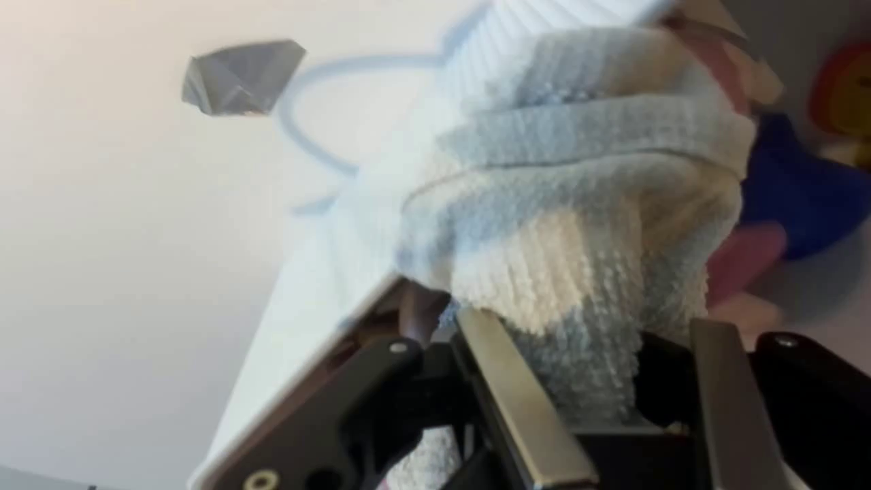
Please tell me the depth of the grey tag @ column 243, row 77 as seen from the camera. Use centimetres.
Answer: 28.6
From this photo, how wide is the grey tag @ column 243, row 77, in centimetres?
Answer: 4.0
